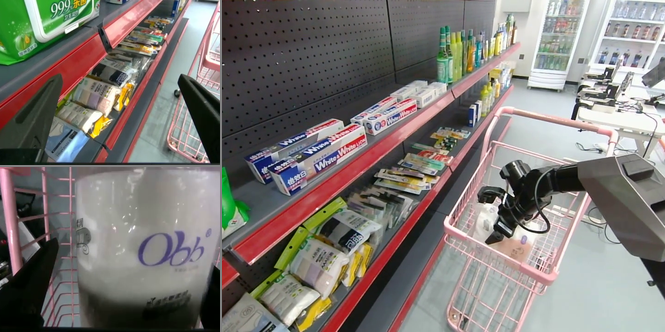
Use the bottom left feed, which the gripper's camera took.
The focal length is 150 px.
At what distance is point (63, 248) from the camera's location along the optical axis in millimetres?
797

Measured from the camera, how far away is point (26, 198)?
2.212 ft

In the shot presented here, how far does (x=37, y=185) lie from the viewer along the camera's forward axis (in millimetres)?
710

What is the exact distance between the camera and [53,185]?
70.8 cm

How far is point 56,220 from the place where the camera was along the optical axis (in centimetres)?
75.9

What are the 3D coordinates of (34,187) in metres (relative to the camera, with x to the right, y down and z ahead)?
(-0.369, -0.302, 0.715)

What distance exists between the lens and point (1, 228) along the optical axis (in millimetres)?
588

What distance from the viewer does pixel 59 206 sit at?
741 mm

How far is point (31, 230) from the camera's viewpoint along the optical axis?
0.643 metres
